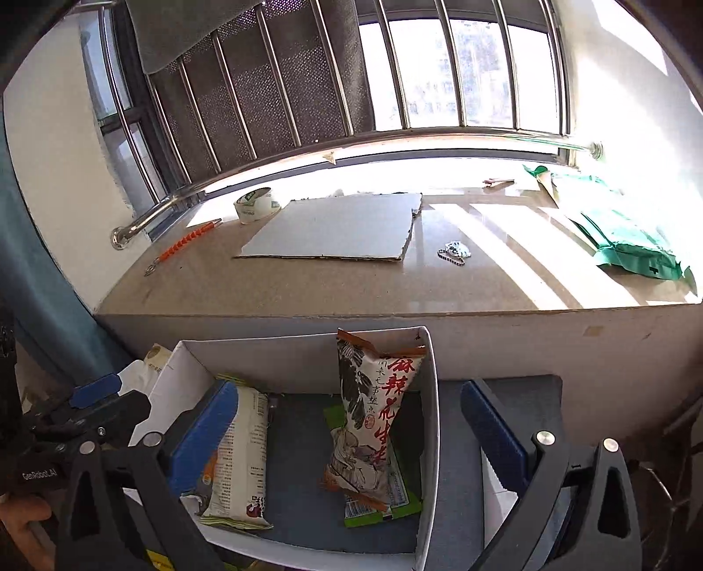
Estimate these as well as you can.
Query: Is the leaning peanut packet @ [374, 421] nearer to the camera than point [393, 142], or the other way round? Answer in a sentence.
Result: Checking point [393, 142] against the leaning peanut packet @ [374, 421], the one with less depth is the leaning peanut packet @ [374, 421].
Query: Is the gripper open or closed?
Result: The gripper is open, with its blue-padded jaws wide apart.
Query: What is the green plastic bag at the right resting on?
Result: The window ledge
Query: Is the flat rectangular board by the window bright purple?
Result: No, the flat board by the window is light grey or white.
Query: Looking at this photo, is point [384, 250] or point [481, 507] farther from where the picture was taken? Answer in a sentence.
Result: Of the two, point [384, 250] and point [481, 507], the farther is point [384, 250].
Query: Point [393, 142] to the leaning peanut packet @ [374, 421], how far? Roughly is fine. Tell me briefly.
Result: Straight-line distance, point [393, 142] to the leaning peanut packet @ [374, 421]: 55 cm.
